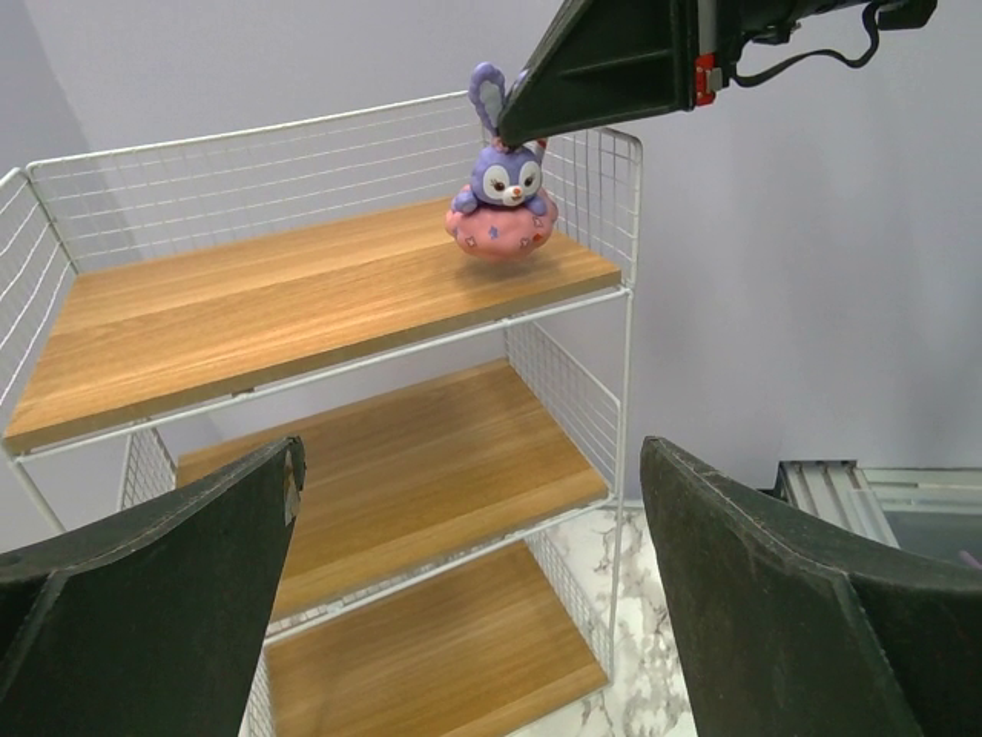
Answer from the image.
the purple bunny z-depth	282 mm
L/R of the smooth light wooden shelf board at (169,333) w.r.t. gripper	left
fingertip plane to the smooth light wooden shelf board at (169,333)	129 mm
the purple bunny side relative to gripper (left/right)	right
